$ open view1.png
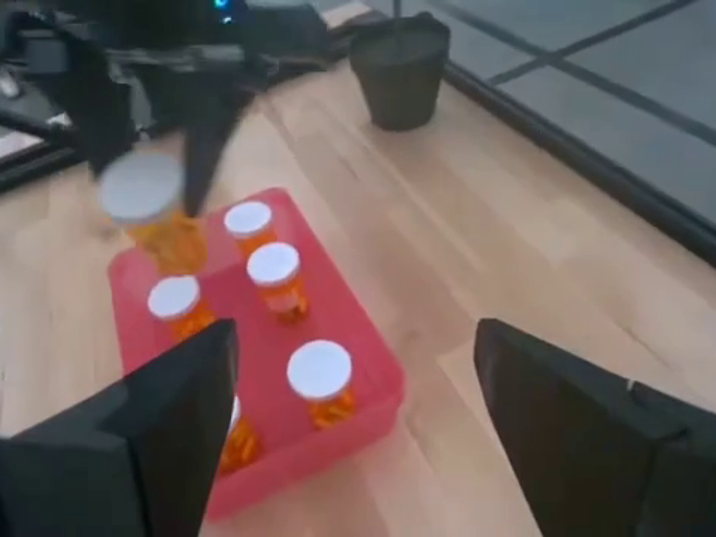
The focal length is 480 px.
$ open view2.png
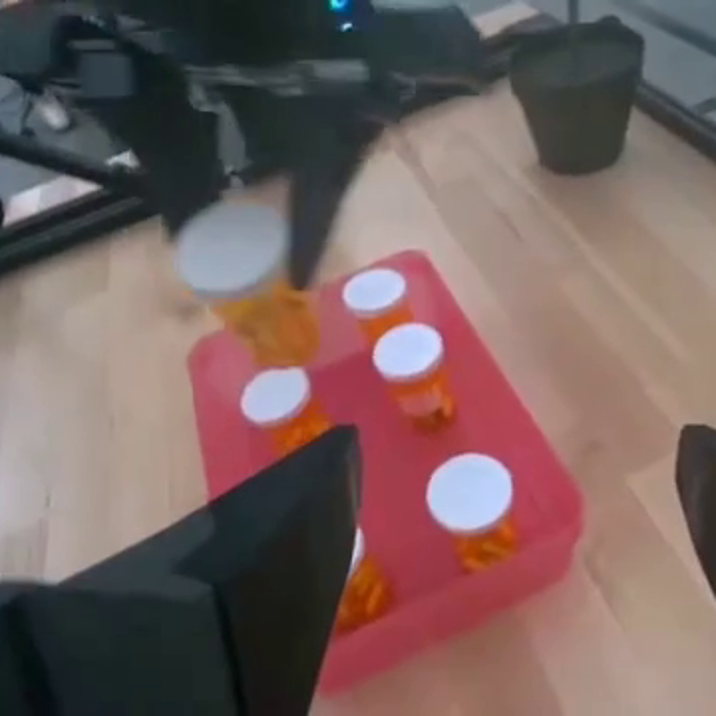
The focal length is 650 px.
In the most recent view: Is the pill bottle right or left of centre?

left

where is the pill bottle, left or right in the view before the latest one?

left

